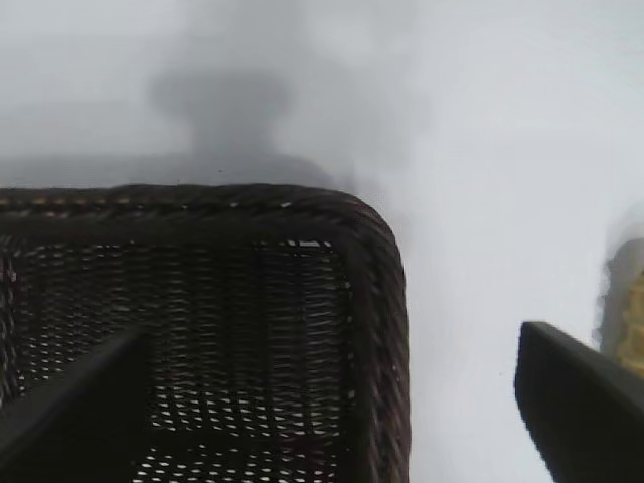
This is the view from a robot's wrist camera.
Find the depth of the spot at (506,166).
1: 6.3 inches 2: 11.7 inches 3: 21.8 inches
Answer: 2: 11.7 inches
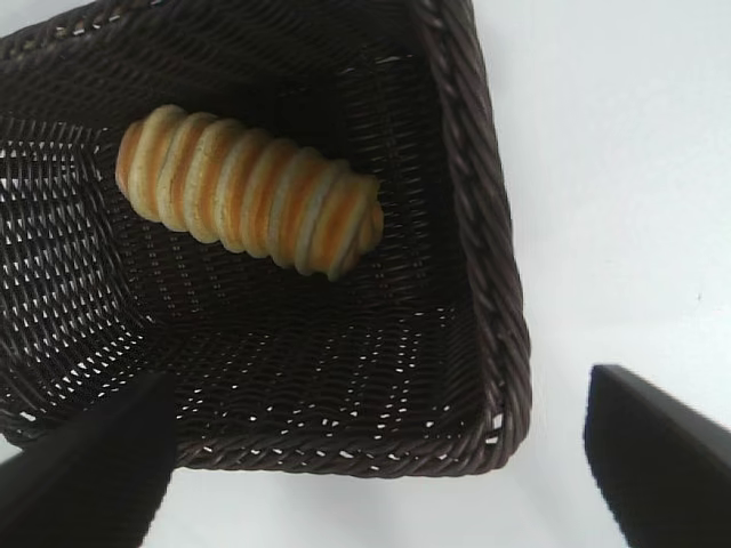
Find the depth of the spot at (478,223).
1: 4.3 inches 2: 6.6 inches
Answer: 2: 6.6 inches
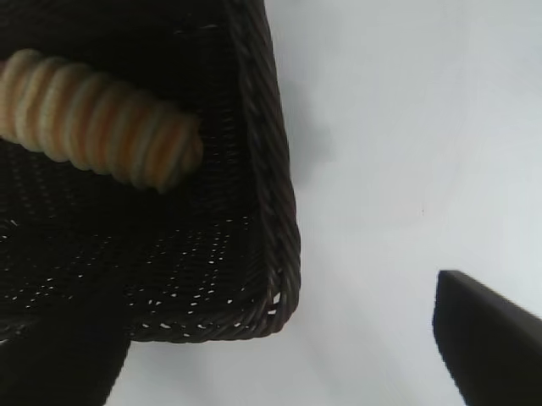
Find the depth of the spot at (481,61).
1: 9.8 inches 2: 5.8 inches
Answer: 1: 9.8 inches
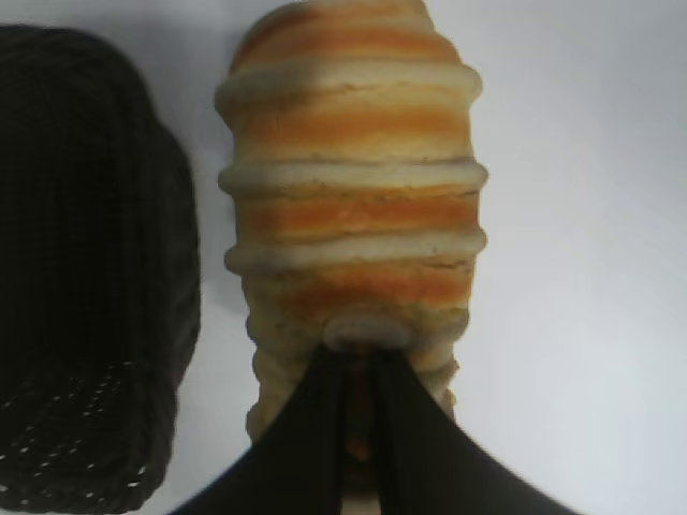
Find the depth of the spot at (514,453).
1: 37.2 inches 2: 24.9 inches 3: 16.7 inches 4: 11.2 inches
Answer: 4: 11.2 inches
